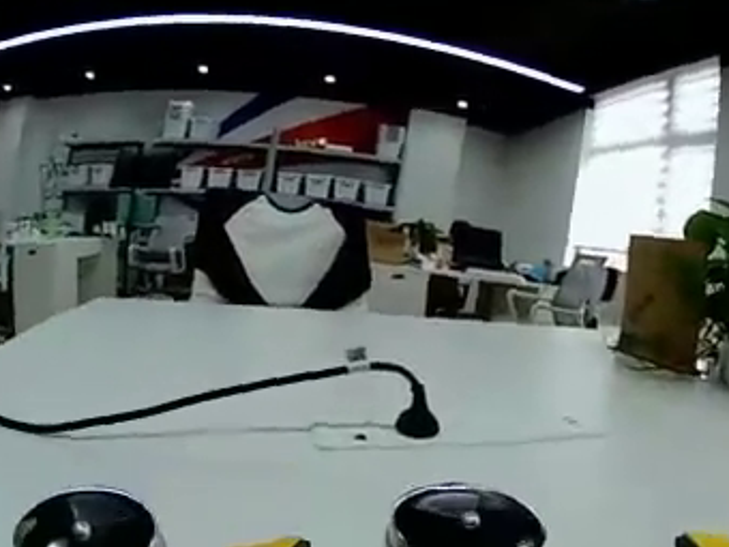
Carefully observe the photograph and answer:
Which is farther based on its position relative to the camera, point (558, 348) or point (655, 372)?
point (558, 348)

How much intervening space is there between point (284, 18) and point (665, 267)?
342.7cm

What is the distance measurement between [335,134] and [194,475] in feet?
17.22

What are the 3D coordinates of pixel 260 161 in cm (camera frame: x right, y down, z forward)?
(-122.9, -126.6, 495.8)

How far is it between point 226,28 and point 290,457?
494.4cm

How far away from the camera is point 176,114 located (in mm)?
4554

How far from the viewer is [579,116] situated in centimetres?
399.8

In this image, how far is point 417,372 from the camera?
550 millimetres

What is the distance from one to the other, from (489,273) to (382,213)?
2.25m

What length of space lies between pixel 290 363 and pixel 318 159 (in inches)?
183.97

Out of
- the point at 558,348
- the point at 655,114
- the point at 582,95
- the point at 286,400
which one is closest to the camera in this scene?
the point at 286,400

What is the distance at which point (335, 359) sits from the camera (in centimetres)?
57.3

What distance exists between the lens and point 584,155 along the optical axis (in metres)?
3.87

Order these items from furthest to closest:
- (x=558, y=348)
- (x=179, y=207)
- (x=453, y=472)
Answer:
(x=179, y=207) > (x=558, y=348) > (x=453, y=472)

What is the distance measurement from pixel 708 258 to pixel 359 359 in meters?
0.67

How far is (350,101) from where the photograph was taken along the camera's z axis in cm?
522.2

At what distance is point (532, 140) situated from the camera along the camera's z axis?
4916 mm

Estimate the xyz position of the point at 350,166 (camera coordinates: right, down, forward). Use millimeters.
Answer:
(-198, -1201, 5011)

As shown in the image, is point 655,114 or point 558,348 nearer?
point 558,348

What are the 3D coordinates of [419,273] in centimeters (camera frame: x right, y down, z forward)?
(33.6, 0.0, 277.0)

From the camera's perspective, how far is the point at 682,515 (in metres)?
0.22

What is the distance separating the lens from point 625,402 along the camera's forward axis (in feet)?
1.55

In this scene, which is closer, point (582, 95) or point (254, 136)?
point (582, 95)
